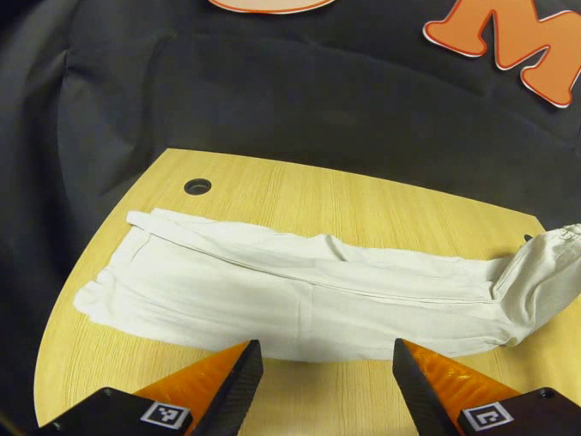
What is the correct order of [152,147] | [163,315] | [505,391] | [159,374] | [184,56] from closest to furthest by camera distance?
[505,391]
[159,374]
[163,315]
[184,56]
[152,147]

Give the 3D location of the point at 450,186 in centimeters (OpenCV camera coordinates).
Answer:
(39.7, -9.5, 59.9)

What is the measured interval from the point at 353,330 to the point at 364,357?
0.152ft

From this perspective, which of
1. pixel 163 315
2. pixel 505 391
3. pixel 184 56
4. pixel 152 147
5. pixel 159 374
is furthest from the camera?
pixel 152 147

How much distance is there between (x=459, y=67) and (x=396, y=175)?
0.324 meters

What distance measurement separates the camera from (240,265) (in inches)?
15.77

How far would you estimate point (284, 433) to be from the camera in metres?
0.213

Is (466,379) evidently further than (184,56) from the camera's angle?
No

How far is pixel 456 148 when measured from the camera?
504mm

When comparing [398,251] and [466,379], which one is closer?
[466,379]

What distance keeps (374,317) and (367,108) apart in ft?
1.378

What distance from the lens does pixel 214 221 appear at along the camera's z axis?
0.467 metres

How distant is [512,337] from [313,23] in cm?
69.1

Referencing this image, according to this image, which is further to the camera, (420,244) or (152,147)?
(152,147)

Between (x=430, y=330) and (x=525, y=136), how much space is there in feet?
1.661

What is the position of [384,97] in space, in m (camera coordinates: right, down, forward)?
(0.166, -0.260, 0.448)

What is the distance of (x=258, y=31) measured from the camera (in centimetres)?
37.3

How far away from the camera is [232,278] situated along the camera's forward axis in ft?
1.247

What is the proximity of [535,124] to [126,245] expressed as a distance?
82.6cm

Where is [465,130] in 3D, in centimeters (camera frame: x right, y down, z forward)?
(35.5, -21.4, 46.0)

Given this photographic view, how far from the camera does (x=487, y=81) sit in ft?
1.156

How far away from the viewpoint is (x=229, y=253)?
1.350 ft

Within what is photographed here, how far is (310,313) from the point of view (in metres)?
0.348
